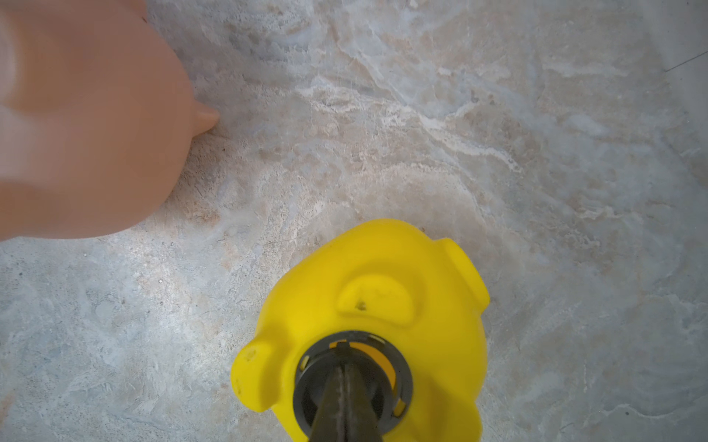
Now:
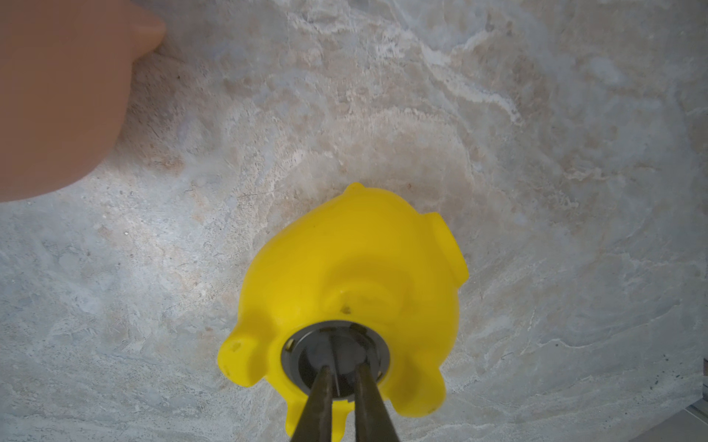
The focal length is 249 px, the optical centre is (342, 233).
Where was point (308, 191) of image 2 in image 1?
[327, 237]
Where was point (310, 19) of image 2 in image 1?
[328, 103]
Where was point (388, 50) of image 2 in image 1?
[392, 120]
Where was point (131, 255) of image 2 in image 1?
[160, 303]
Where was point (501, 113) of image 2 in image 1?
[499, 163]
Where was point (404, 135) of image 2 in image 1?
[412, 184]
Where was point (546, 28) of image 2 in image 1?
[523, 97]
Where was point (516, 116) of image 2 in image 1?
[513, 165]
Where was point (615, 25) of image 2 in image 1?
[583, 91]
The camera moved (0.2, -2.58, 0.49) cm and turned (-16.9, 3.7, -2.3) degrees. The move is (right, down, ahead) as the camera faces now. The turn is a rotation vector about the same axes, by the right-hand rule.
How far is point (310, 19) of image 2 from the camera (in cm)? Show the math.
Match in image 1: (328, 103)
Lens distortion: small, but non-square pixels can throw off triangulation
Estimated depth ≈ 15.6 cm
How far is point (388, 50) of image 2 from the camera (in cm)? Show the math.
Match in image 1: (392, 120)
Lens distortion: small, but non-square pixels can throw off triangulation
Estimated depth ≈ 16.5 cm
